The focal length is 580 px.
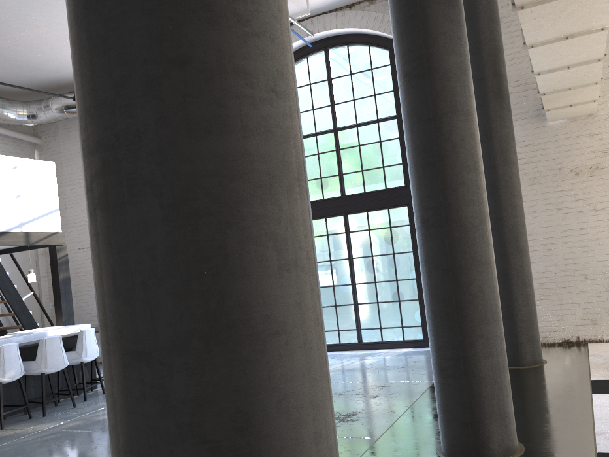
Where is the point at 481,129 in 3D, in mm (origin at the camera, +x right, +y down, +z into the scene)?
(2095, -1175, 6886)

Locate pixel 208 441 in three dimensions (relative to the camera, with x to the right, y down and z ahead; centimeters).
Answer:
(-19, 42, 113)

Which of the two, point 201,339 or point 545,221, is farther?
point 545,221

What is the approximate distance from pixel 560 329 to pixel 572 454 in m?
4.31

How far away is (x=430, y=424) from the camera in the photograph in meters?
4.83

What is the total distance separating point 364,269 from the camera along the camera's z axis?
9325 millimetres

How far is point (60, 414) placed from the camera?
694cm

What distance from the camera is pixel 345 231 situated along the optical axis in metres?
9.44

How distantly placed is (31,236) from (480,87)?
6534mm

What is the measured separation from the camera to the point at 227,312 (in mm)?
1157

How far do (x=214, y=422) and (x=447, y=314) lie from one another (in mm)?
3068

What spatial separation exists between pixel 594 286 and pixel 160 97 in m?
7.70

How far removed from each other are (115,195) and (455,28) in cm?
347

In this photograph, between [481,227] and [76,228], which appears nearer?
[481,227]

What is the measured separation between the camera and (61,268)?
8941 millimetres

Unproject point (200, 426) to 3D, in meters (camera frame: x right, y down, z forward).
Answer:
(-0.20, 0.39, 1.13)

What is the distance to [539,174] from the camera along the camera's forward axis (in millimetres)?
7920

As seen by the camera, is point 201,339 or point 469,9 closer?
point 201,339

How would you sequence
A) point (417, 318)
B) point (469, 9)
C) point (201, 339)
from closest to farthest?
point (201, 339) → point (469, 9) → point (417, 318)

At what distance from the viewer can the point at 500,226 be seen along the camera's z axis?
677 cm

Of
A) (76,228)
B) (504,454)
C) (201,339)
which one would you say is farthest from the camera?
(76,228)

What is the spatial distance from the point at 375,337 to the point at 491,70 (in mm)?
4443

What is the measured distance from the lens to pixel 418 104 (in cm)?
408
